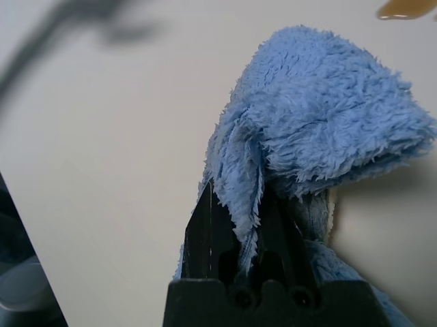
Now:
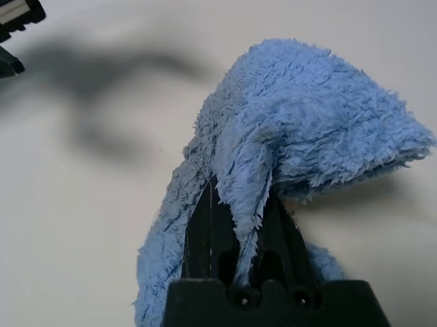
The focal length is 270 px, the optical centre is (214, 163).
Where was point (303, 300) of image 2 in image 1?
on the gripper
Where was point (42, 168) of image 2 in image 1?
[98, 61]
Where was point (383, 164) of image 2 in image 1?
on the gripper
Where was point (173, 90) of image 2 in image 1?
out of view
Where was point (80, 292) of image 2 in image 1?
[148, 97]
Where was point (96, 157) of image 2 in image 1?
[131, 39]
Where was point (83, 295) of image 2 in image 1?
[150, 98]
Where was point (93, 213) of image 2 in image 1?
[141, 64]
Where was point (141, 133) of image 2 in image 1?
[157, 14]
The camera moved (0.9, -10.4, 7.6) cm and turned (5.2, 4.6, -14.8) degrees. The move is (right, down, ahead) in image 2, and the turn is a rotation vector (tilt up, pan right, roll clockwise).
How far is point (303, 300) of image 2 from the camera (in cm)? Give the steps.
In image 1: it moves with the camera, so can't triangulate
Depth ≈ 6.2 cm
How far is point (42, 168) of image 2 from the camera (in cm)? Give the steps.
In image 1: (98, 61)
Lens distortion: small
Corrected for the turn = (98, 61) rotated by (-5.2, -4.6, 14.8) degrees = (103, 56)
Disparity in y = 56 - 168 = -112 px
Pixels from centre = 56 - 163 = -107 px
Depth = (focal length × move down - pixels from centre × move ahead) / disparity = (270 × (-10.4) - (-107) × 7.6) / (-112) = (-2808 - (-813.2)) / (-112) = -1994.8 / (-112) = 17.8 cm
